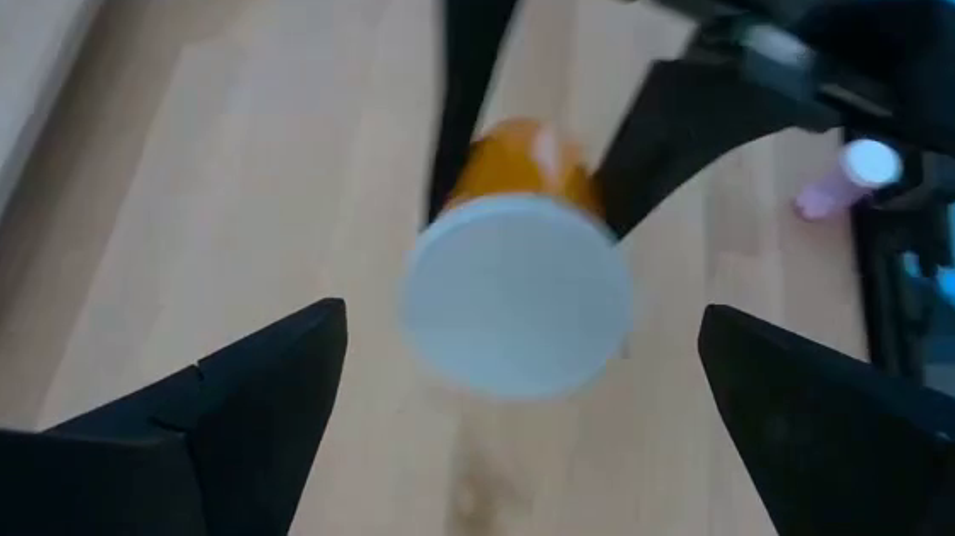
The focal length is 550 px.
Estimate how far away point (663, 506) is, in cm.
29.5
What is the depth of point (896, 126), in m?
0.130
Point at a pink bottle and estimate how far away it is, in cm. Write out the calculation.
Location: (865, 171)
Endpoints: (794, 207), (893, 150)
Span in pixels = √((893 - 794)² + (207 - 150)²) = 114 px
Real span ≈ 6.4 cm
Depth = focal length × real span / span in pixels = 550 × 6.4 / 114 = 30.9 cm
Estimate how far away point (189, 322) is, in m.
0.330
